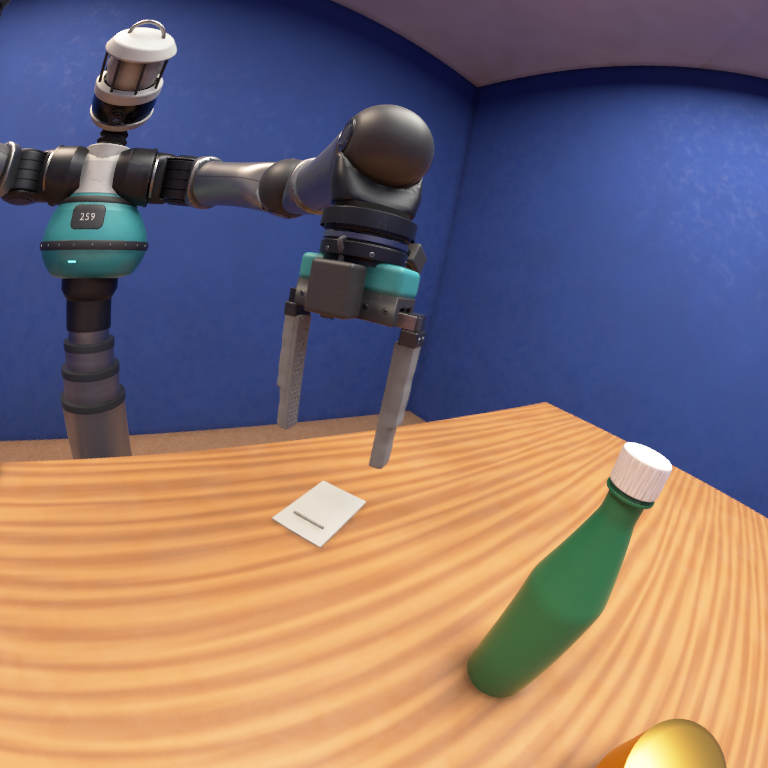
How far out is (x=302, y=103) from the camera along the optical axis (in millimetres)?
1332

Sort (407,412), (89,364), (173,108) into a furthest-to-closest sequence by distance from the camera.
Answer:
(407,412)
(173,108)
(89,364)

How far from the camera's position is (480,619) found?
21.2 cm

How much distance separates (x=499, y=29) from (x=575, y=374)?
2115 mm

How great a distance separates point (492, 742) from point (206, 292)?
1791 millimetres

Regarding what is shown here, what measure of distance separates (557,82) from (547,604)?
2.619 meters

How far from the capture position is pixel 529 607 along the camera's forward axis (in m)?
0.133

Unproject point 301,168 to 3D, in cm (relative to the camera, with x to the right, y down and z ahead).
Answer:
(-9.9, -25.8, 34.2)

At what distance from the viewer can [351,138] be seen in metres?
0.184

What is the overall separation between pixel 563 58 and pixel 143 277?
2701mm

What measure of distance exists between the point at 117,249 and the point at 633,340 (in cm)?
191.3

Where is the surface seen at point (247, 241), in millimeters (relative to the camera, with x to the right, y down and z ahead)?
(-685, -715, 1507)

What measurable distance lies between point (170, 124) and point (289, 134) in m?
0.622

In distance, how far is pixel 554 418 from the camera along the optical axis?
2.432ft

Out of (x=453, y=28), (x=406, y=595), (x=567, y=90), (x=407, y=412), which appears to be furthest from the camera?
(x=407, y=412)

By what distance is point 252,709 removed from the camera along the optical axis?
0.117m

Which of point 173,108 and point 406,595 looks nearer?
point 406,595

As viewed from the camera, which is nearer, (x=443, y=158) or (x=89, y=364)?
(x=89, y=364)

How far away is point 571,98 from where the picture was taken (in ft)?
4.373

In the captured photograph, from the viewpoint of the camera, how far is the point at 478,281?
2.084m

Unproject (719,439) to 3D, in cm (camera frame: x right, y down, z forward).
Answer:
(151.3, 25.0, 98.0)

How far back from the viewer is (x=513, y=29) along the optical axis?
3.541 ft

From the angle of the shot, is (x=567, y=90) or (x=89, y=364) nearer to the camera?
(x=89, y=364)
